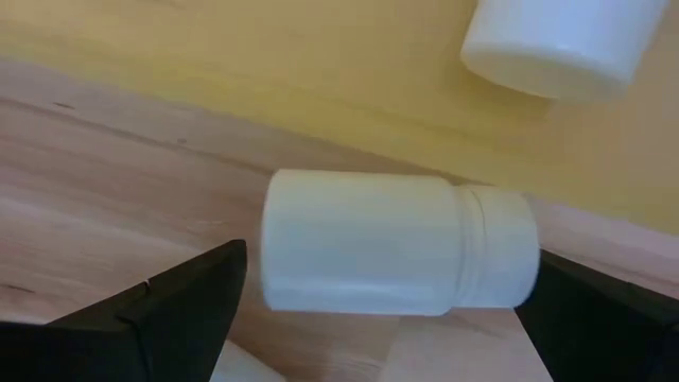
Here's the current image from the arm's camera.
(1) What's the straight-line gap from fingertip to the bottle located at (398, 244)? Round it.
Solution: 3cm.
